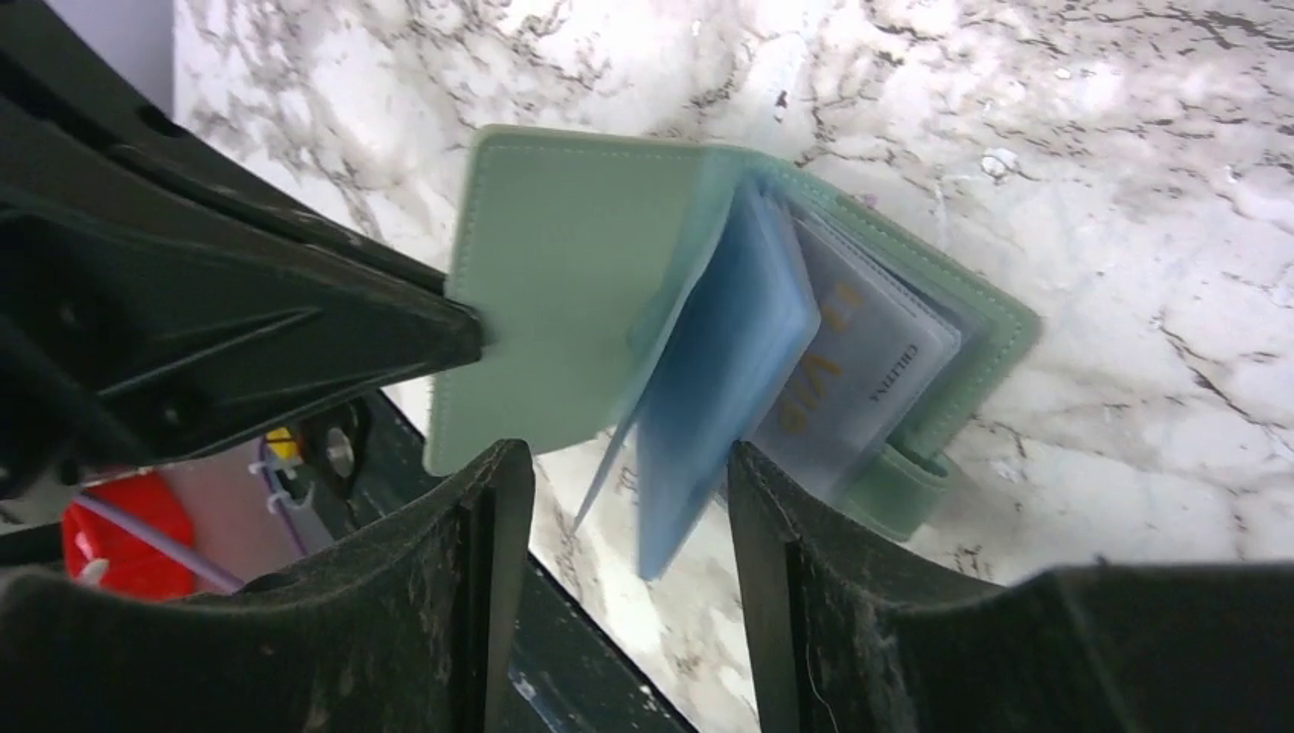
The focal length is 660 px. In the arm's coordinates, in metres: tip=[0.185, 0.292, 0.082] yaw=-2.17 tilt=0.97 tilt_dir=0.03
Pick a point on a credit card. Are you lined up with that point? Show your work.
Credit card: at (882, 347)
Spot straight below the gripper: (690, 435)
Error right in the image ≈ 0.038 m
Error up in the image ≈ 0.022 m
Image right, in the arm's axes = (cos(yaw), sin(yaw)) = (cos(-2.17), sin(-2.17)) = (-0.564, -0.826)
Image up, in the arm's axes = (-sin(yaw), cos(yaw)) = (0.826, -0.564)
Move = error right · image right + error up · image up = 0.038 · (-0.564, -0.826) + 0.022 · (0.826, -0.564) = (-0.003, -0.044) m
Target = tip + move = (0.185, 0.292) + (-0.003, -0.044) = (0.182, 0.248) m
Length of the move = √((-0.003)² + (-0.044)²) = 0.044 m
Lined up (within 0.02 m)? 0.044 ≥ 0.02, so no
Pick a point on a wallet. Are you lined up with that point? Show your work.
Wallet: at (595, 222)
Spot straight below the gripper: (690, 435)
Error right in the image ≈ -0.016 m
Error up in the image ≈ 0.052 m
Image right, in the arm's axes = (cos(yaw), sin(yaw)) = (cos(-2.17), sin(-2.17)) = (-0.564, -0.826)
Image up, in the arm's axes = (-sin(yaw), cos(yaw)) = (0.826, -0.564)
Move = error right · image right + error up · image up = -0.016 · (-0.564, -0.826) + 0.052 · (0.826, -0.564) = (0.052, -0.016) m
Target = tip + move = (0.185, 0.292) + (0.052, -0.016) = (0.237, 0.276) m
Length of the move = √(0.052² + (-0.016)²) = 0.054 m
Lined up (within 0.02 m)? 0.054 ≥ 0.02, so no
